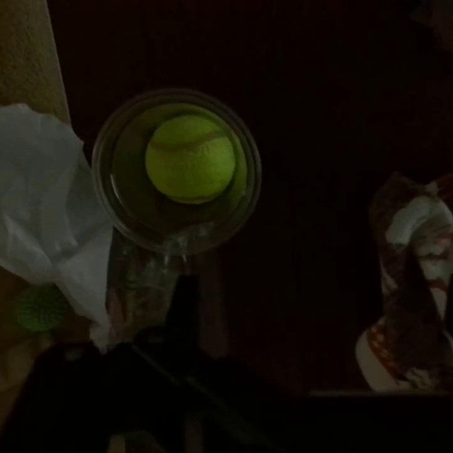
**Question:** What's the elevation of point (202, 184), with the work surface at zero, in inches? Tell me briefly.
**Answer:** Its height is 3.6in.

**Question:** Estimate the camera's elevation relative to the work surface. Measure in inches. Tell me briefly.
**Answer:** It's 14.5in up.

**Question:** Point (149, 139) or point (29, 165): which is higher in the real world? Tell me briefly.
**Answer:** Point (149, 139) is higher.

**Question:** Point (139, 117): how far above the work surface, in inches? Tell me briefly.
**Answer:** Its height is 3.8in.

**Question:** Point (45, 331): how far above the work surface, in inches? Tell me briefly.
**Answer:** Its height is 0.8in.

